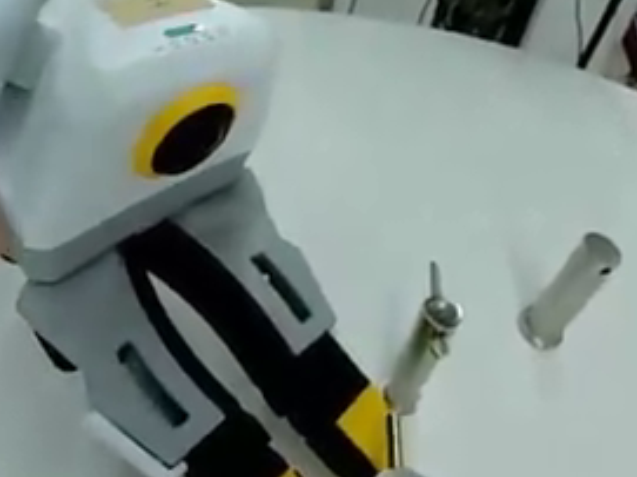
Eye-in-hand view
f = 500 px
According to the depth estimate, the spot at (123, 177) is 10.2 cm from the camera.
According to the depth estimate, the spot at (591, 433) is 19.2 cm from the camera.
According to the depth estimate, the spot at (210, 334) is 21.1 cm from the camera.
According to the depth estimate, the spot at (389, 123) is 34.6 cm from the camera.
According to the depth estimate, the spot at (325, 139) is 32.2 cm from the camera.
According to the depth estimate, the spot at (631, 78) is 185.6 cm from the camera.
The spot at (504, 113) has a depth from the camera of 38.7 cm.
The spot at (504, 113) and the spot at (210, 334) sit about 30.4 cm from each other.
